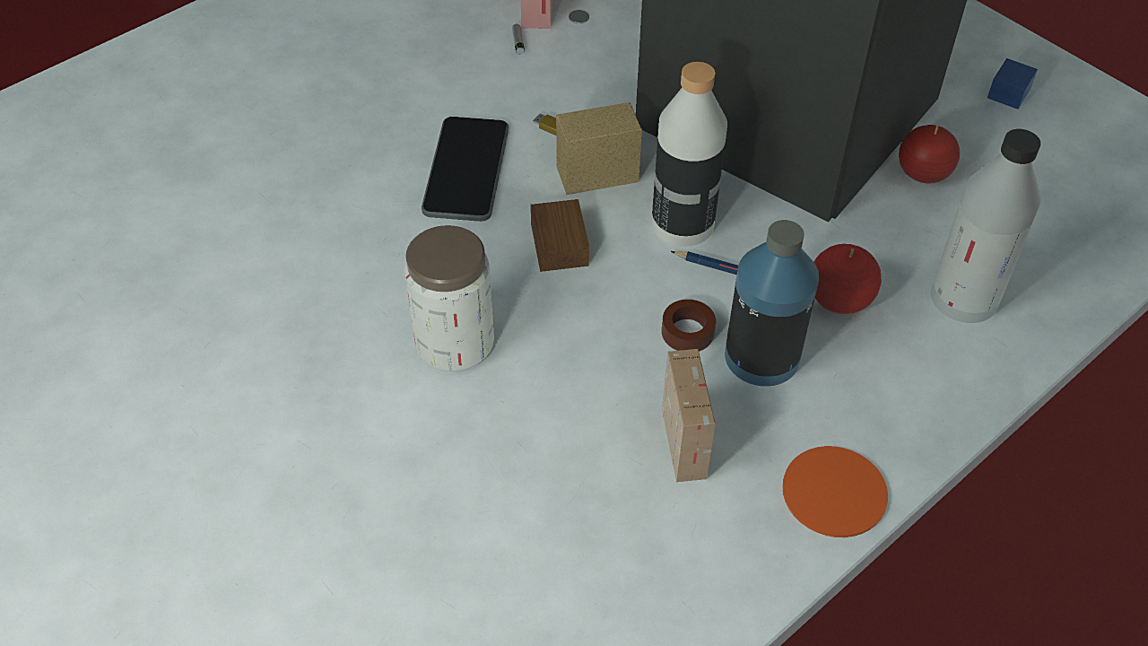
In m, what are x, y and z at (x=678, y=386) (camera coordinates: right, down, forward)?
(0.087, 0.053, 1.062)

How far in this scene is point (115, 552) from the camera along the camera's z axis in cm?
105.6

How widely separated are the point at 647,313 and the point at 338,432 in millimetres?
313

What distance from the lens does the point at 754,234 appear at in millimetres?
1290

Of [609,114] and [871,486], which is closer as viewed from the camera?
[871,486]

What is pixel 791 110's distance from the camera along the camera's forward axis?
4.054 feet

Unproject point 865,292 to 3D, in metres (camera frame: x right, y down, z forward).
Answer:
(0.270, -0.028, 1.184)

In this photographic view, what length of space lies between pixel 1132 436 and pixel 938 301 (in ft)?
3.716

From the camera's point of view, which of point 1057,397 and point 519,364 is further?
point 1057,397

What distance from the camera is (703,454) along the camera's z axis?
1073mm

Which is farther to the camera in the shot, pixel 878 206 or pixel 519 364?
pixel 878 206

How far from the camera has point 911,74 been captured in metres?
1.282

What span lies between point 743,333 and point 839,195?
23.5 cm

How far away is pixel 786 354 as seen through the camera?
113.7cm

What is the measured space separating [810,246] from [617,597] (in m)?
0.439

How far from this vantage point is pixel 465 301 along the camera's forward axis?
110.3cm

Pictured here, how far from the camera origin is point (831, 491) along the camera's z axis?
1.093 metres
